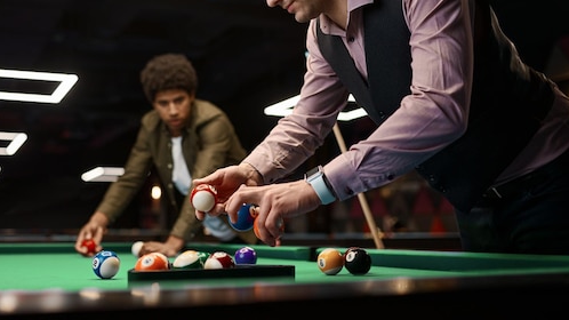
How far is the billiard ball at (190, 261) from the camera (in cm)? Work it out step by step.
Opposite edges: (174, 259), (206, 259)
Actual size ≈ 8.1 cm
Size in the image = 206 − 174 = 32 px
Focal length ≈ 640 px
Distance = focal length × actual size ÷ size in the image = 640 × 8.1 ÷ 32 = 162.0 cm
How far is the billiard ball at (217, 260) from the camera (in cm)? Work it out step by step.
Opposite edges: (203, 264), (235, 264)
Actual size ≈ 8.0 cm
Size in the image = 235 − 203 = 32 px
Distance = focal length × actual size ÷ size in the image = 640 × 8.0 ÷ 32 = 160.0 cm
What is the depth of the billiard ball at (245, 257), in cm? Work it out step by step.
Opposite edges: (234, 256), (257, 256)
Actual size ≈ 7.7 cm
Size in the image = 257 − 234 = 23 px
Distance = focal length × actual size ÷ size in the image = 640 × 7.7 ÷ 23 = 214.3 cm
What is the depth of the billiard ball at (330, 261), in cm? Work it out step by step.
Opposite edges: (330, 248), (330, 275)
Actual size ≈ 7.1 cm
Size in the image = 275 − 248 = 27 px
Distance = focal length × actual size ÷ size in the image = 640 × 7.1 ÷ 27 = 168.3 cm
